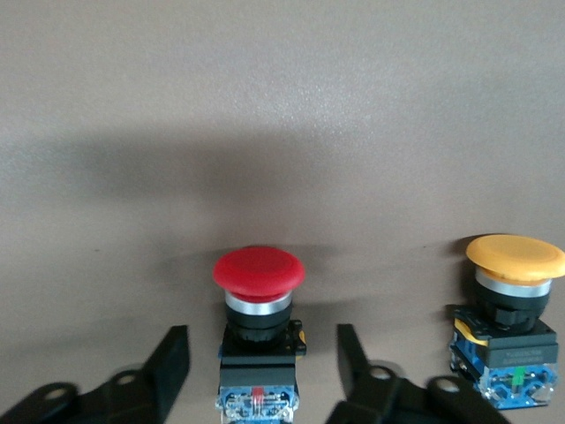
the red button at (259,274) grip opening ... 3.8 centimetres
